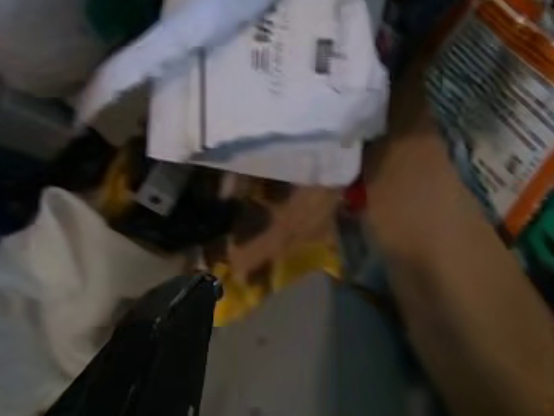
**Question:** Which is at less depth: the orange-and-white printed wrapper at column 508, row 102 or the point at column 131, row 408?
**Answer:** Of the orange-and-white printed wrapper at column 508, row 102 and the point at column 131, row 408, the one in front from the camera's view is the point at column 131, row 408.

**Question:** Depth of the point at column 503, row 141 from the viewer?
**Answer:** The depth at the point at column 503, row 141 is 17.5 cm.

**Question:** depth check: the point at column 48, row 198 vs the point at column 514, row 53, which is farther
**Answer:** Between the point at column 514, row 53 and the point at column 48, row 198, the one that lies farther from the camera is the point at column 48, row 198.

